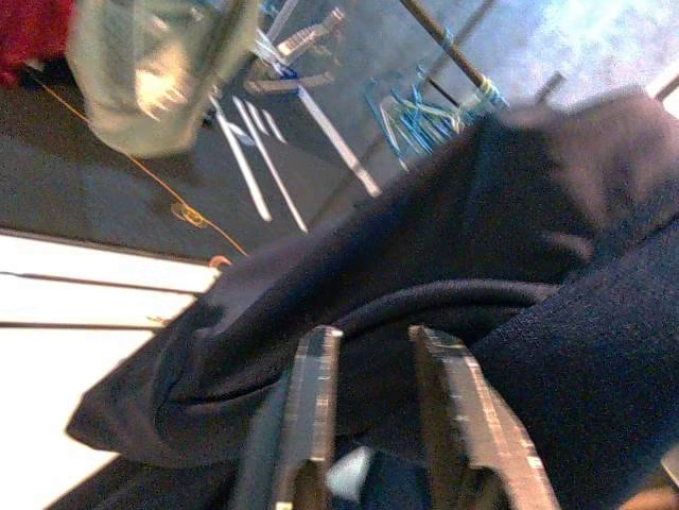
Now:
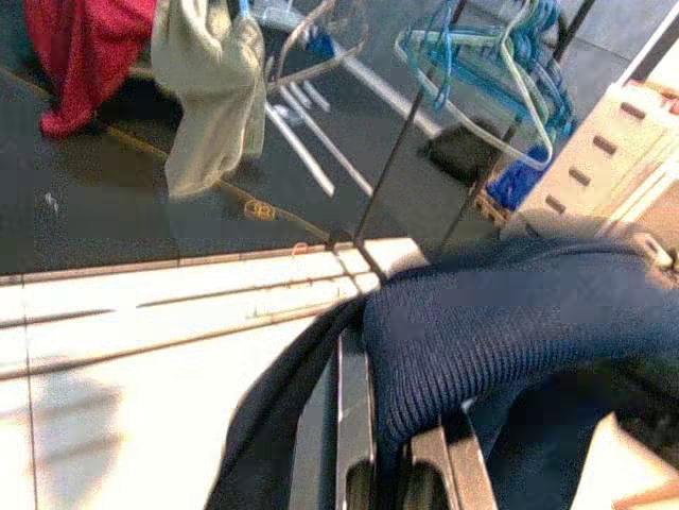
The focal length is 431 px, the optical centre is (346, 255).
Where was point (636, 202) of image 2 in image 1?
hidden
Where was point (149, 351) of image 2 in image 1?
[19, 328]
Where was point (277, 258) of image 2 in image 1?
[192, 265]
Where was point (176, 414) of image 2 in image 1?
[30, 406]
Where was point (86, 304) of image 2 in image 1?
out of view
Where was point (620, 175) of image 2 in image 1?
hidden
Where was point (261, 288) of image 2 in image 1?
[166, 291]
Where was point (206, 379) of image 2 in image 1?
[78, 374]
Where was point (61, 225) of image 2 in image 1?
out of view
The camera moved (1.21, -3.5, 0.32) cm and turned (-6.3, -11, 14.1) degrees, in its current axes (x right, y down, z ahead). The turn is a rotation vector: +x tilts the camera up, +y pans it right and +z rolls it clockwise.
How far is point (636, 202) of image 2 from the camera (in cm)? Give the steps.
In image 1: hidden, so can't triangulate
Depth ≈ 154.8 cm
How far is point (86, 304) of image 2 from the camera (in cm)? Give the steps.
In image 1: out of view, so can't triangulate
Depth ≈ 92.9 cm
